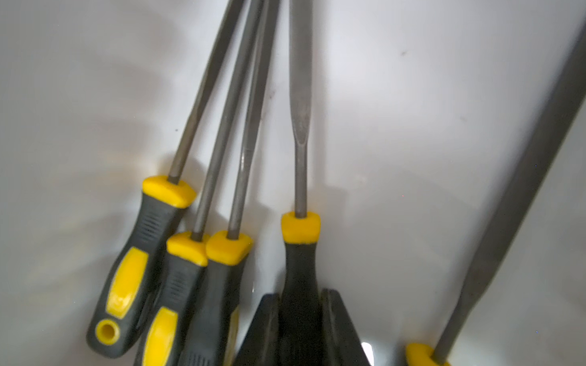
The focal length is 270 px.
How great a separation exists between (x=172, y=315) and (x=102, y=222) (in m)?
0.042

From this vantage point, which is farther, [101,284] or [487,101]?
[101,284]

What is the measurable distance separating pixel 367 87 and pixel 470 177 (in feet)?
0.137

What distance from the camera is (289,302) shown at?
8.1cm

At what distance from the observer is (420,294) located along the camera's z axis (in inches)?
3.55

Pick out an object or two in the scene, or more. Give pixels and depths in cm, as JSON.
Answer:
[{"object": "file", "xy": [301, 88], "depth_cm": 8.1}]

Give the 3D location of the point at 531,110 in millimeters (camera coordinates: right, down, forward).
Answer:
(71, -20, 75)

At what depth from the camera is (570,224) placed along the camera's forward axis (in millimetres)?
79

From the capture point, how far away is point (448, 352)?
0.089 m

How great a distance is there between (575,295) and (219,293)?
110mm

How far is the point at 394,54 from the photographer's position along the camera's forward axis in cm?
7.9

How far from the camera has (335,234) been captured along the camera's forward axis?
0.092m

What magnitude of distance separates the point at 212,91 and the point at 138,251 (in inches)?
2.18

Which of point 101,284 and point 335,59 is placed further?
point 101,284

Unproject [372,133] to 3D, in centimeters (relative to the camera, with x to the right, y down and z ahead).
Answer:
(2.6, -1.5, 8.5)

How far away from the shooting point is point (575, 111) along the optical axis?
0.235 ft

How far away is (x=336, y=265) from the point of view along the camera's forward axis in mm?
94

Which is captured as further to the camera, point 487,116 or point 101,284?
point 101,284
